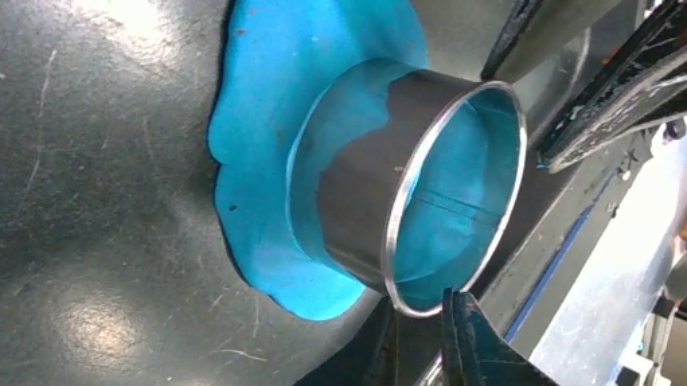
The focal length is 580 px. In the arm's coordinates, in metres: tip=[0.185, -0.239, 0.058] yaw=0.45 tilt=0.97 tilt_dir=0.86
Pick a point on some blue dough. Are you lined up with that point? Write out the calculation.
Blue dough: at (320, 19)
Spot straight below the gripper: (351, 271)
Gap right in the image ≈ 0.011 m, ignoring height (the point only appears left of the landing spot because of the viewpoint)
Gap up in the image ≈ 0.064 m
Image right, in the arm's axes = (cos(yaw), sin(yaw)) = (cos(0.45), sin(0.45)) = (0.900, 0.435)
Image up, in the arm's axes = (-sin(yaw), cos(yaw)) = (-0.435, 0.900)
Move = gap right × image right + gap up × image up = 0.011 × (0.900, 0.435) + 0.064 × (-0.435, 0.900) = (-0.018, 0.062) m
Target = tip + move = (0.185, -0.239) + (-0.018, 0.062) = (0.167, -0.177) m
Distance to move = √((-0.018)² + 0.062²) = 0.065 m
Lined up (within 0.02 m)? 0.065 ≥ 0.02, so no
